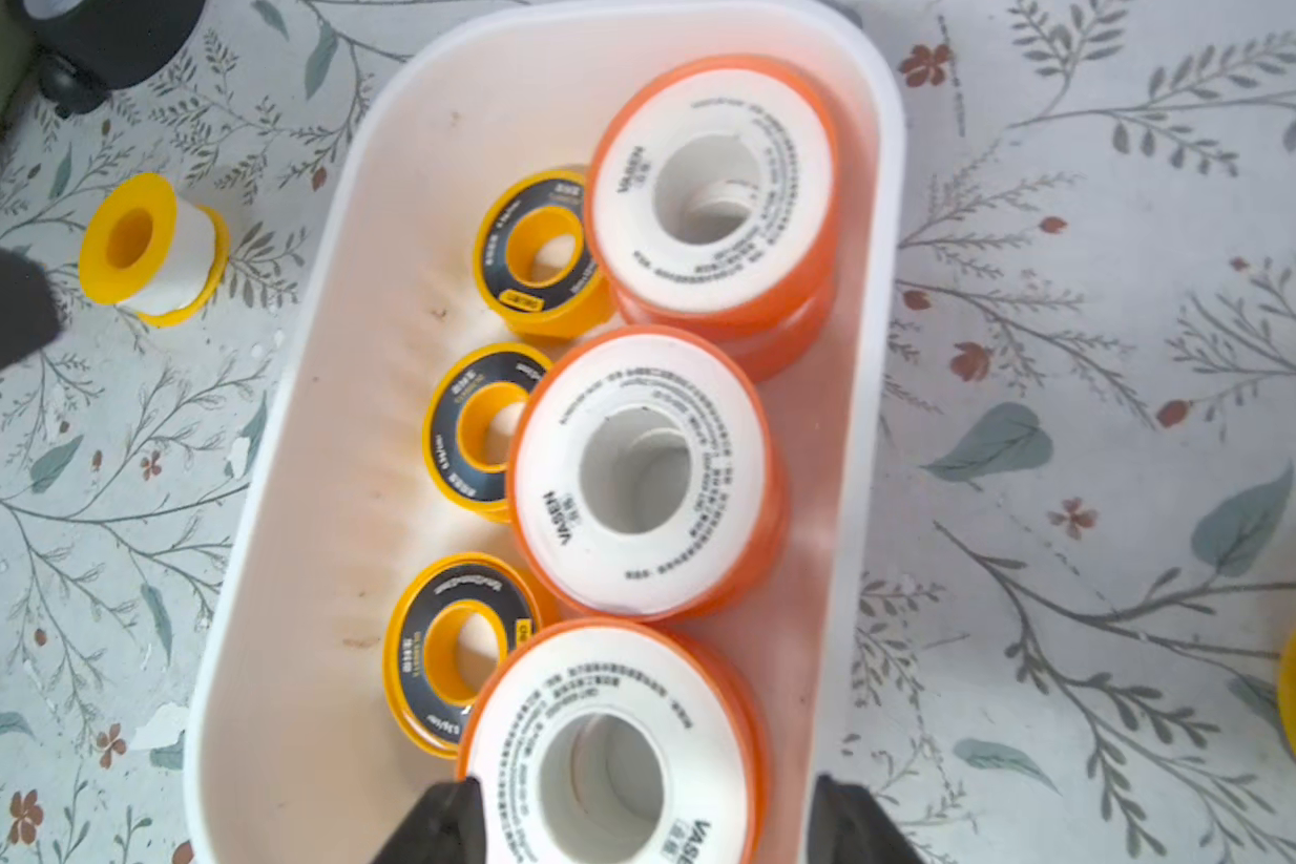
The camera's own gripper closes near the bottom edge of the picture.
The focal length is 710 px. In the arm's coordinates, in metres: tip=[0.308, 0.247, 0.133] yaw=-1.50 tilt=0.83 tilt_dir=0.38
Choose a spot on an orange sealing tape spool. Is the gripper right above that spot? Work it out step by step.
Orange sealing tape spool: at (662, 739)
Spot straight below the gripper: (743, 768)
Offset right in the picture: about -0.019 m
Offset up in the picture: about 0.005 m
Picture right, in the arm's axes = (cos(yaw), sin(yaw)) = (cos(-1.50), sin(-1.50)) = (0.071, -0.997)
Picture up, in the arm's axes = (-sin(yaw), cos(yaw)) = (0.997, 0.071)
Move = offset right * picture right + offset up * picture up = -0.019 * (0.071, -0.997) + 0.005 * (0.997, 0.071) = (0.004, 0.019) m
Target = tip + move = (0.308, 0.247) + (0.004, 0.019) = (0.312, 0.266) m
Length of the move = sqrt(0.004^2 + 0.019^2) = 0.019 m
Lined up (within 0.02 m)? 0.019 < 0.02, so yes
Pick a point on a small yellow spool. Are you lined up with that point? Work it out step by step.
Small yellow spool: at (157, 240)
Spot straight below the gripper: (743, 768)
Offset right in the picture: about -0.250 m
Offset up in the picture: about 0.181 m
Picture right, in the arm's axes = (cos(yaw), sin(yaw)) = (cos(-1.50), sin(-1.50)) = (0.071, -0.997)
Picture up, in the arm's axes = (-sin(yaw), cos(yaw)) = (0.997, 0.071)
Move = offset right * picture right + offset up * picture up = -0.250 * (0.071, -0.997) + 0.181 * (0.997, 0.071) = (0.163, 0.262) m
Target = tip + move = (0.308, 0.247) + (0.163, 0.262) = (0.471, 0.509) m
Length of the move = sqrt(0.163^2 + 0.262^2) = 0.309 m
Lined up (within 0.02 m)? 0.309 >= 0.02, so no
